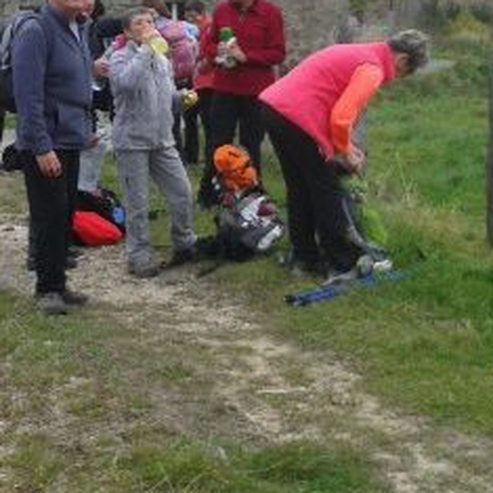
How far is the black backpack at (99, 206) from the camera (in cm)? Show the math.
Opposite edges: (76, 192), (125, 216)
Actual size ≈ 36.0 cm
Size in the image = √((125 - 76)² + (216 - 192)²) = 55 px
Focal length ≈ 1300 px
Depth = focal length · actual size / size in the image = 1300 · 36.0 / 55 = 850.9 cm
